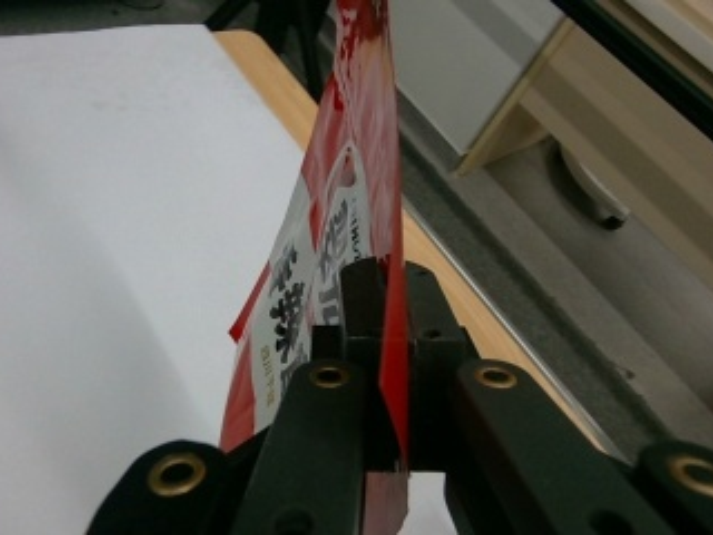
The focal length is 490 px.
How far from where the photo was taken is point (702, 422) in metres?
1.42

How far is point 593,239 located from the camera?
1726mm

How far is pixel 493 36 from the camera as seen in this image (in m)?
1.38

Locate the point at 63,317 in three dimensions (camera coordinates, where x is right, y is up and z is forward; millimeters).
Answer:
(-224, -38, 361)

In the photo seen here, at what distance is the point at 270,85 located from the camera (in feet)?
2.06

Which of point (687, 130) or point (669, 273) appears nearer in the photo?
point (687, 130)

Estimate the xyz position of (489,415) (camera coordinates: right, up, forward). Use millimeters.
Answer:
(17, -19, 63)

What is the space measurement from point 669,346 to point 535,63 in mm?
970

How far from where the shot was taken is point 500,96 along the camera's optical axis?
1444 mm

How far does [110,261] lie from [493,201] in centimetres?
143.4

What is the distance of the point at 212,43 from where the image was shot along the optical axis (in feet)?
2.00

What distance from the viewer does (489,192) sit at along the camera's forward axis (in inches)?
65.68

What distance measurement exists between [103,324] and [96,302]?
0.81 inches

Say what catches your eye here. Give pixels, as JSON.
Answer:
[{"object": "packet", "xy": [348, 210]}]

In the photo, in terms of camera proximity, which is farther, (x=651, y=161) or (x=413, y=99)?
(x=413, y=99)

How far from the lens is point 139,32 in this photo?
572 millimetres

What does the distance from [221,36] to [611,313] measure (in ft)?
4.61

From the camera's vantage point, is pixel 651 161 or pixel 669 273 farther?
pixel 669 273
